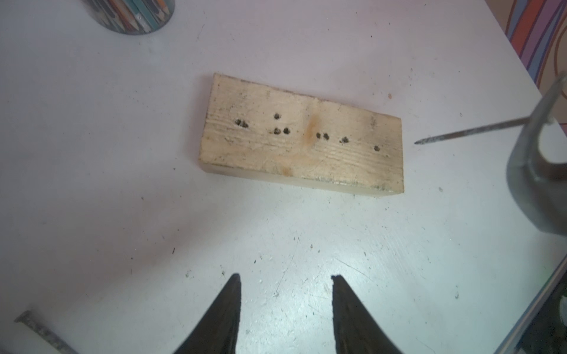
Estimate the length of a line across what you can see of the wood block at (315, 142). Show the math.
Real size: about 19.9 cm
Edges: (205, 121), (403, 159)
Size in the image = sqrt((403 - 205)^2 + (159 - 121)^2) = 202 px
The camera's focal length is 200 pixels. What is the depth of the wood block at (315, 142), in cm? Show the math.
Distance = focal length * real size / size in the image = 200 * 19.9 / 202 = 19.7 cm
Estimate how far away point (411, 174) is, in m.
0.258
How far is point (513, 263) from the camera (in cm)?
27.2
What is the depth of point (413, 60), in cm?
29.8
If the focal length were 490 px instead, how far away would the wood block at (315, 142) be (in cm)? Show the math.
Distance = focal length * real size / size in the image = 490 * 19.9 / 202 = 48.3 cm
